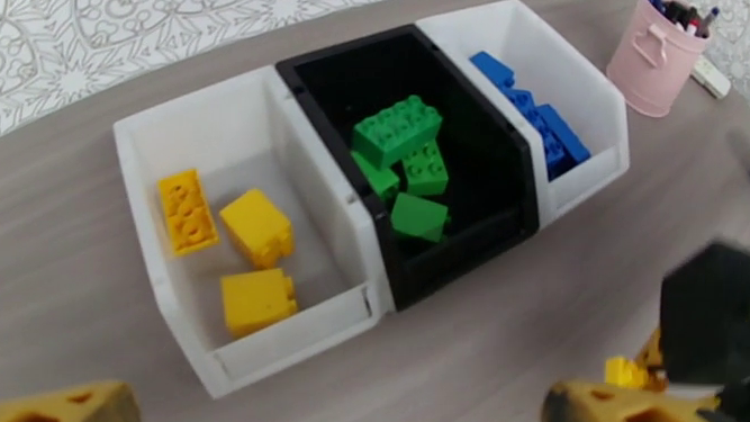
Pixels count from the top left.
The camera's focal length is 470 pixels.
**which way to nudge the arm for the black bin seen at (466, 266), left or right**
Right

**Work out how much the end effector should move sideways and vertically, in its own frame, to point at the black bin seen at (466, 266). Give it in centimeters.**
8.4cm right and 9.2cm down

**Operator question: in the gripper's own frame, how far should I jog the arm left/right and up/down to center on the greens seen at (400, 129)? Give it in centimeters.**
4.7cm right and 2.8cm down

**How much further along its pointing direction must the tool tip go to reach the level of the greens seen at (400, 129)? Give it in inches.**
9.7in

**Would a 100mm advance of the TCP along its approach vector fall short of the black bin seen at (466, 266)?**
Yep

